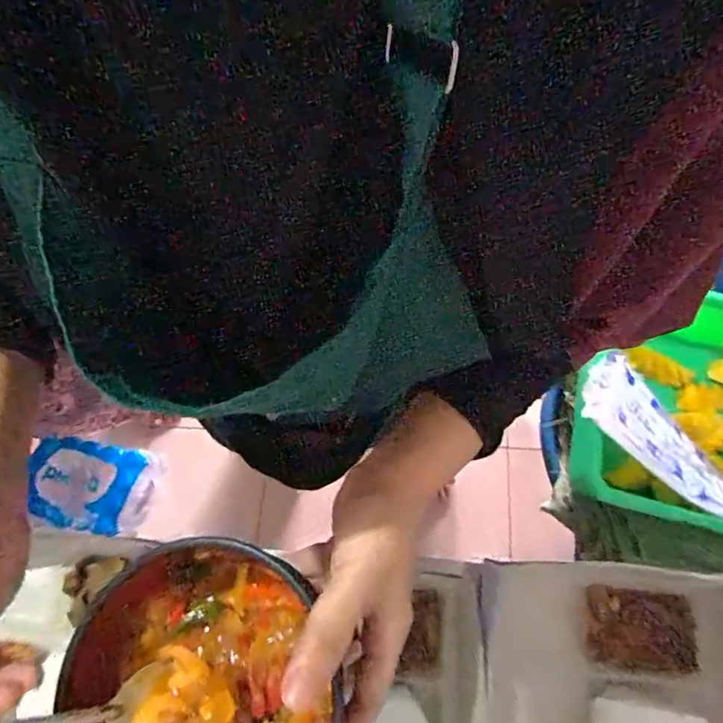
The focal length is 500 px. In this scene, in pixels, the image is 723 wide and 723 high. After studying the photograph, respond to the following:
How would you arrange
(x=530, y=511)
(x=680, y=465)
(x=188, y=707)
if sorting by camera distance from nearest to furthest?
(x=188, y=707) < (x=680, y=465) < (x=530, y=511)

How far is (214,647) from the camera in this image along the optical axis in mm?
290

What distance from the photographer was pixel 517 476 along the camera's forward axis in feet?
3.610

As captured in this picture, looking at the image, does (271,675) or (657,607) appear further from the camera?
(657,607)

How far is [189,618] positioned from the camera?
0.980 ft

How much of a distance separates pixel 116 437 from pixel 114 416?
14.5 cm

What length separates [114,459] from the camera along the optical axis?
1.100 meters

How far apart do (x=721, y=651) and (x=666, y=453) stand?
0.203 metres

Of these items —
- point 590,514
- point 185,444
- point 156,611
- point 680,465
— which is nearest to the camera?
point 156,611

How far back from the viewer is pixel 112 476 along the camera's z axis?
1074 mm

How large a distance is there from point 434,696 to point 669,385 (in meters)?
0.547

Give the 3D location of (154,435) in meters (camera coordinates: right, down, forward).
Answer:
(-0.497, 0.175, 1.232)

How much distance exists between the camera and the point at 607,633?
41.6cm

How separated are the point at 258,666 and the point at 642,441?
44.9 centimetres

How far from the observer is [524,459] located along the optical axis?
43.03 inches

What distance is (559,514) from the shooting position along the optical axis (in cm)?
65.1

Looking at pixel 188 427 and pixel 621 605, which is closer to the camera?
pixel 621 605

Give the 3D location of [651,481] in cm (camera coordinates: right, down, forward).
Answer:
(37.3, 15.3, 63.3)

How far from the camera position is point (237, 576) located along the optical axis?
0.997 feet

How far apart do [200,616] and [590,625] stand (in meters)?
0.316

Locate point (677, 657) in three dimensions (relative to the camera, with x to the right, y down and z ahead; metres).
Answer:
(0.255, 0.237, 0.402)

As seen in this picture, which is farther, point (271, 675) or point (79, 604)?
point (79, 604)

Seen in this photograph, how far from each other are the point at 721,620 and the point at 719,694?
0.170 feet
